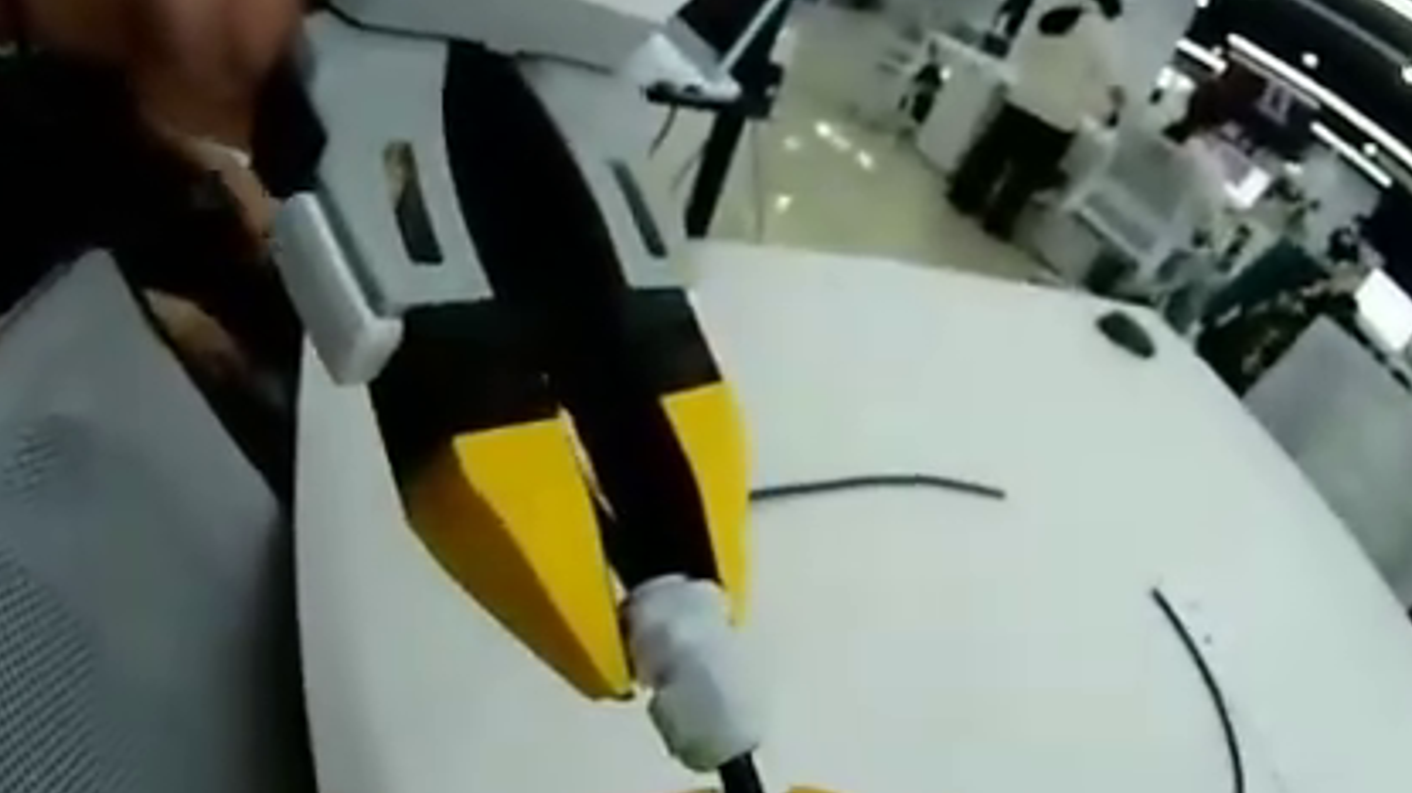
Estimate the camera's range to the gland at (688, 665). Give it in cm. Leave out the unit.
11.1
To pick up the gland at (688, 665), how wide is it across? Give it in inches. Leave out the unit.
0.7
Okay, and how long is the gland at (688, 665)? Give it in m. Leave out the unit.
0.033
